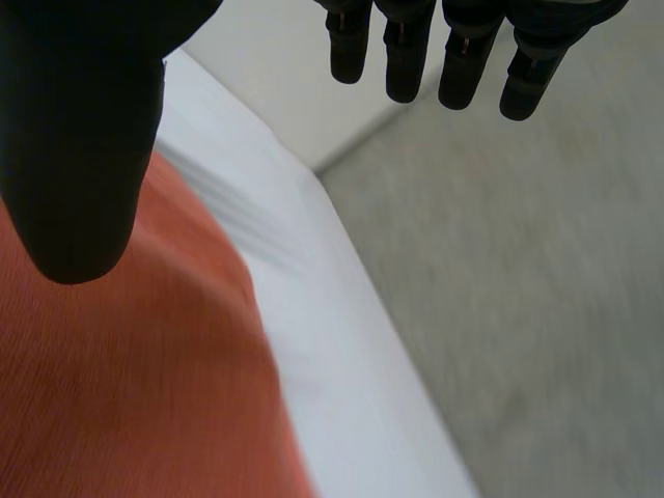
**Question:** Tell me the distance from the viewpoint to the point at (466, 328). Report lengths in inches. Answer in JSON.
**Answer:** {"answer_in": 24.8}

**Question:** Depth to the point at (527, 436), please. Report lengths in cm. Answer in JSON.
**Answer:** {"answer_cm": 53.7}

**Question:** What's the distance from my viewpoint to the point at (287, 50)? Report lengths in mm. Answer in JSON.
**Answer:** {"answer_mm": 695}

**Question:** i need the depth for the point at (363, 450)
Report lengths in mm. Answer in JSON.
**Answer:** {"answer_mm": 352}

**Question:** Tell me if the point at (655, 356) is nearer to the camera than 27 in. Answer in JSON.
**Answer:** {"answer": true}

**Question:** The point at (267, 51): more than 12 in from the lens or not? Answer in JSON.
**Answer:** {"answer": true}

